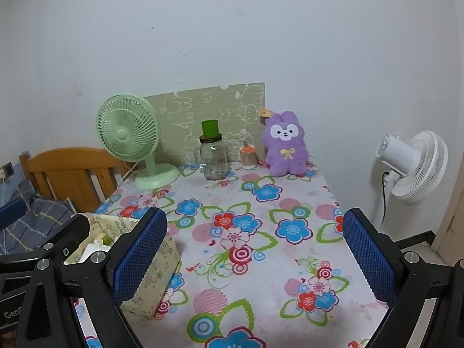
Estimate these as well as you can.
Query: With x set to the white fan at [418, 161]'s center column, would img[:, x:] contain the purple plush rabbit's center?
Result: no
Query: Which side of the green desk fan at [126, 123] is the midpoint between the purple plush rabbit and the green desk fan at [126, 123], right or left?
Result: right
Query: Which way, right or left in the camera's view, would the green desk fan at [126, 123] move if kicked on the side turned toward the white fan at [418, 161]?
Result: left
